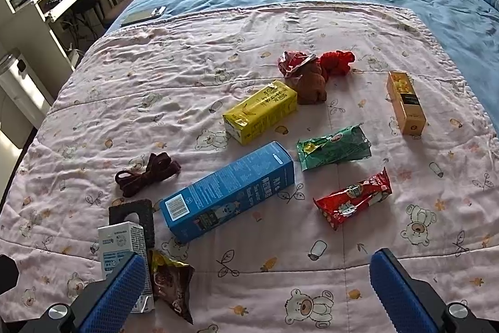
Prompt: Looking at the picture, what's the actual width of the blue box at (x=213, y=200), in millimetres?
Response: Around 60 millimetres across.

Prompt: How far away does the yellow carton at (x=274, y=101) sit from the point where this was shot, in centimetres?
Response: I'd estimate 43.2 centimetres.

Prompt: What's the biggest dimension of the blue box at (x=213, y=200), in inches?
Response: About 6.9 inches, I think.

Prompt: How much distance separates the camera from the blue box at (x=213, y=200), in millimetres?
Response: Somewhere near 334 millimetres.

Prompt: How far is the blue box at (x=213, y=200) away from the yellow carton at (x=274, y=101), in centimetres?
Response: roughly 19.3 centimetres

